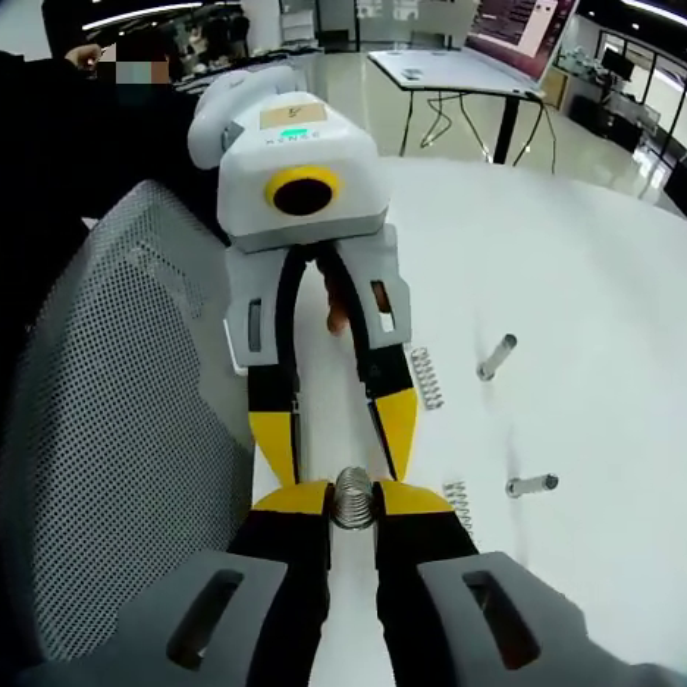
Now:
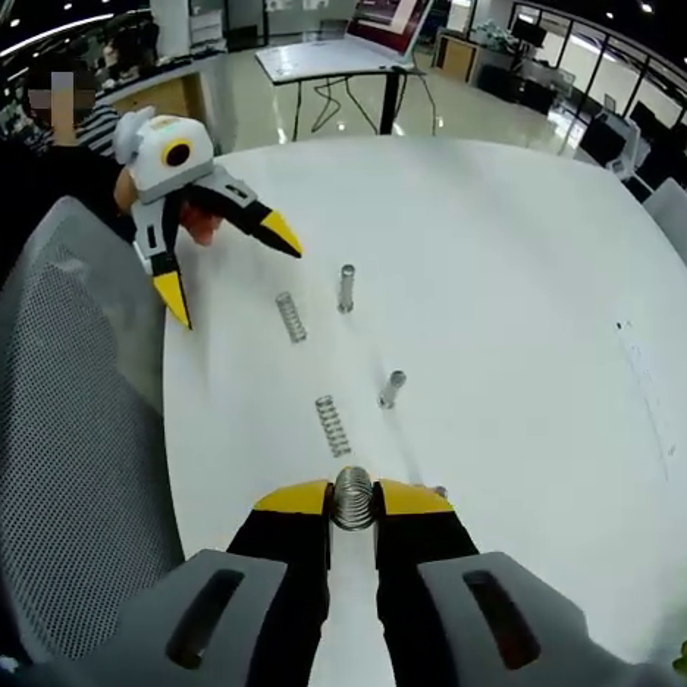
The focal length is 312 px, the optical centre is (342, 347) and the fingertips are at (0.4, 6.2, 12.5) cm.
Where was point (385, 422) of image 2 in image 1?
[511, 513]
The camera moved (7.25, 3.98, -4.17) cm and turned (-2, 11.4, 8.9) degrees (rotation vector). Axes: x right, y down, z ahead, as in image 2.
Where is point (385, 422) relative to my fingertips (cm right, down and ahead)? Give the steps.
In image 1: (511, 513)
Lens distortion: too large to triangulate
Depth by eye ~ 26.5 cm
Right of the camera ~ 3.8 cm
Down from the camera ~ 6.5 cm
Offset = (right, down, depth) - fingertips = (3.8, 6.5, 26.5) - (0.4, 6.2, 12.5) = (3.4, 0.3, 14.0) cm
Between the fingers? no
